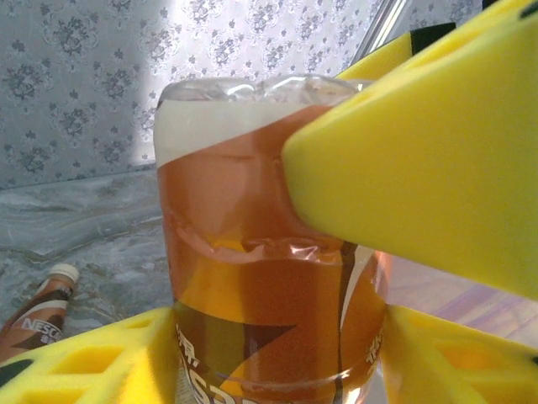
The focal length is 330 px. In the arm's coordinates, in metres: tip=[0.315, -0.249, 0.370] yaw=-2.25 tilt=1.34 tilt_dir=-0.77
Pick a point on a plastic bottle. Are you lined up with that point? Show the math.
Plastic bottle: pixel (269, 252)
Going straight down, the gripper lands at: (277, 326)
Gap right in the picture ≈ -0.014 m
Gap up in the picture ≈ -0.005 m (as if seen from straight overhead; perspective puts the point's pixel above the landing spot)
Picture right, in the arm's axes = (cos(yaw), sin(yaw)) = (cos(-2.25), sin(-2.25)) = (-0.628, -0.778)
Picture up, in the arm's axes = (-sin(yaw), cos(yaw)) = (0.778, -0.628)
Move = gap right × picture right + gap up × picture up = -0.014 × (-0.628, -0.778) + (-0.005) × (0.778, -0.628) = (0.005, 0.014) m
New position = tip + move = (0.315, -0.249) + (0.005, 0.014) = (0.320, -0.235) m
Length of the move = √(0.005² + 0.014²) = 0.015 m
Lined up (within 0.02 m)? 0.015 < 0.02, so yes
